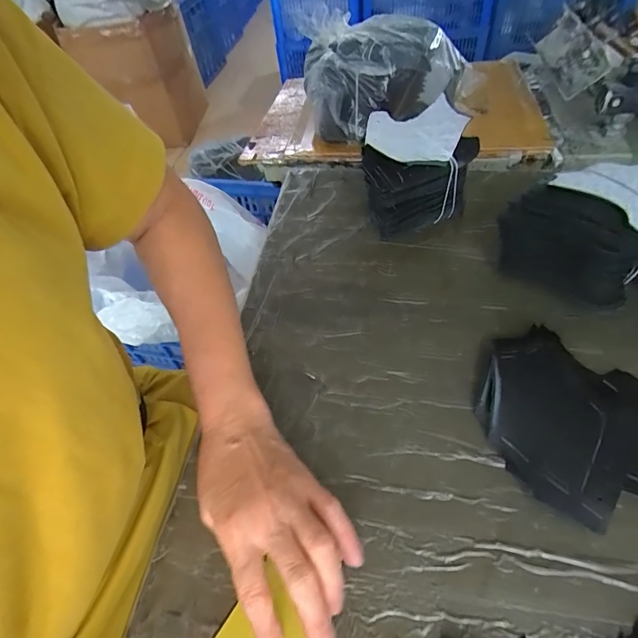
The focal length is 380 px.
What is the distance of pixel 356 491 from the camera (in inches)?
11.51

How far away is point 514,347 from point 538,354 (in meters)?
0.020

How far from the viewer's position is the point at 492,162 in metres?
0.561

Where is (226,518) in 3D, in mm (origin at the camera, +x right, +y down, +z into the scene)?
(-57, 124, 239)

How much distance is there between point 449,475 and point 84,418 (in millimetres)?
253

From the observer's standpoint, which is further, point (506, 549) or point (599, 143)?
point (599, 143)

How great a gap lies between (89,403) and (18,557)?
7.3 centimetres

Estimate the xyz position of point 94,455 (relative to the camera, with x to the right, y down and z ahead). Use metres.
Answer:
(-0.123, 0.075, 0.210)

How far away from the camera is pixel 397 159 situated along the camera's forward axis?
373mm

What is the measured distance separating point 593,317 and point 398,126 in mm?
282

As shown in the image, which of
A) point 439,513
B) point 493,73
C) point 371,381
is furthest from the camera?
point 493,73

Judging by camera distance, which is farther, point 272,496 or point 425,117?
point 425,117

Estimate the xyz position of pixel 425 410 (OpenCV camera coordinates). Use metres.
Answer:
(0.091, 0.078, 0.330)

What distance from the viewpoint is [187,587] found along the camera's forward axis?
0.260 meters

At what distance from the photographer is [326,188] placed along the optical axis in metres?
0.531

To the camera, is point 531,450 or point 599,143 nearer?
point 531,450

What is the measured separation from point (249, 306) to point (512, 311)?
0.267 meters

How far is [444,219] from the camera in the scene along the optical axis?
462 mm

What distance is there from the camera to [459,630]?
240mm

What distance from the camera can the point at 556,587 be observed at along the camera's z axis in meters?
0.251

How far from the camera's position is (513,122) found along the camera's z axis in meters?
0.608

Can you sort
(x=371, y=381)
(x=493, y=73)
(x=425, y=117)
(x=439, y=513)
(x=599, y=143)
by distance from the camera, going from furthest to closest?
(x=493, y=73)
(x=599, y=143)
(x=425, y=117)
(x=371, y=381)
(x=439, y=513)

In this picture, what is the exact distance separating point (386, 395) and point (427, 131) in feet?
0.932
